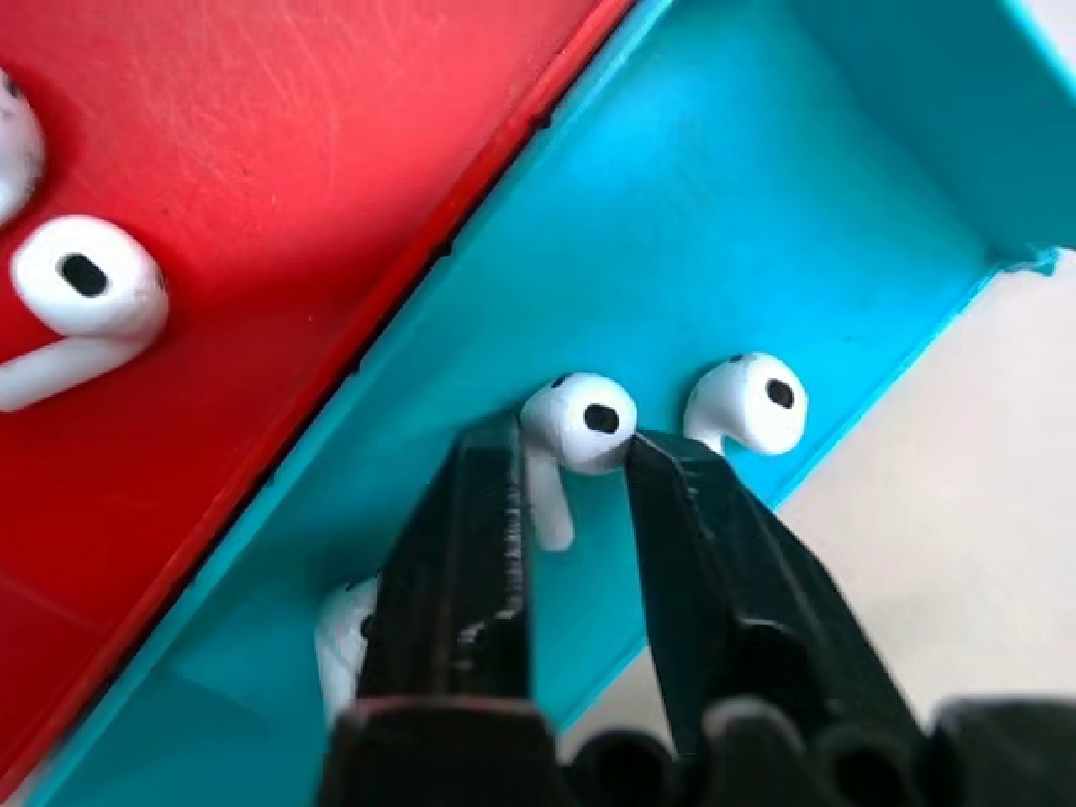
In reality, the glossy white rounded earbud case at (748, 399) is 0.02 metres wide.
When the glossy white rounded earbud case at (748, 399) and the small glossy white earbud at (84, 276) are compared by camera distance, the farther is the glossy white rounded earbud case.
